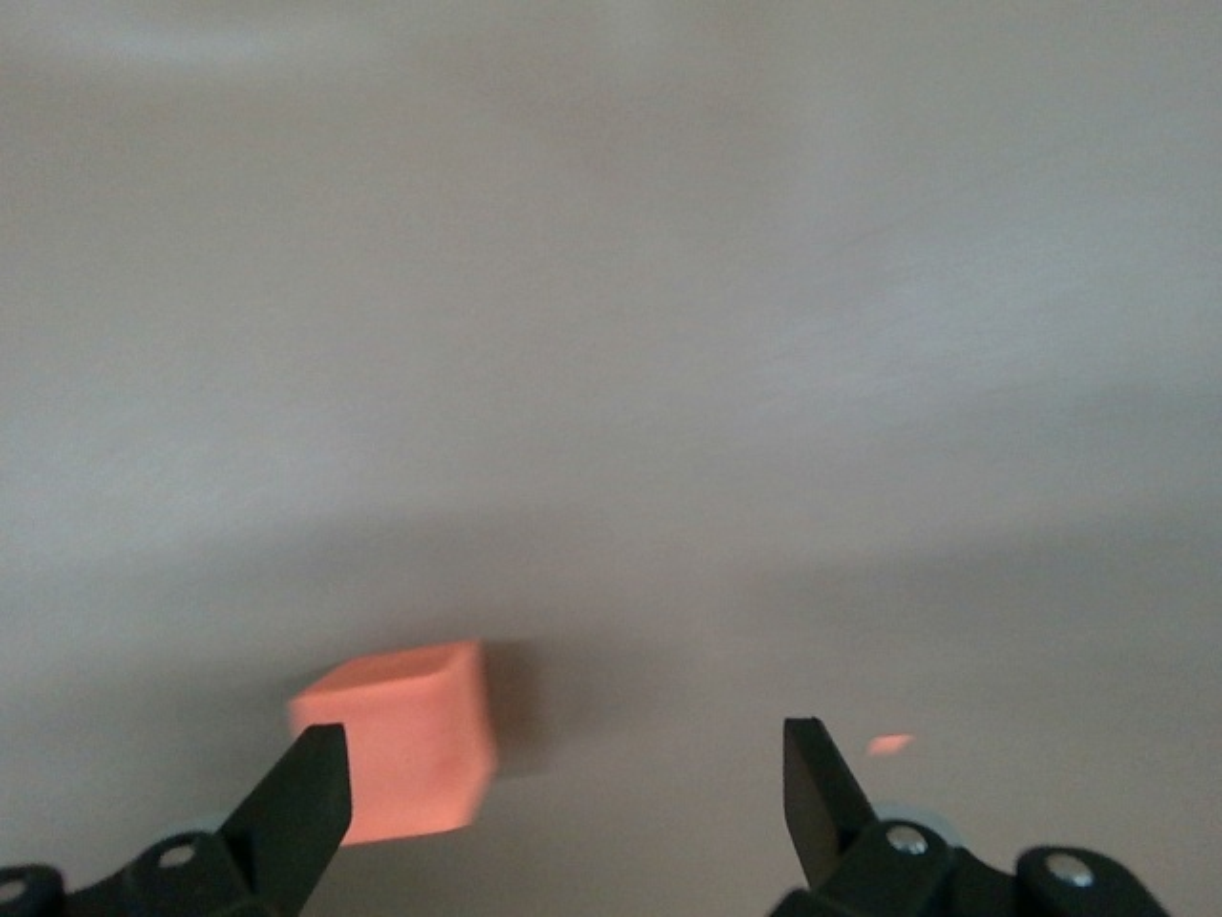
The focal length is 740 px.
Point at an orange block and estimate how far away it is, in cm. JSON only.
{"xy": [409, 707], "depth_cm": 30.1}
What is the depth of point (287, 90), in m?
0.341
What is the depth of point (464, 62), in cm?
33.9
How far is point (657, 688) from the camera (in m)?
0.345
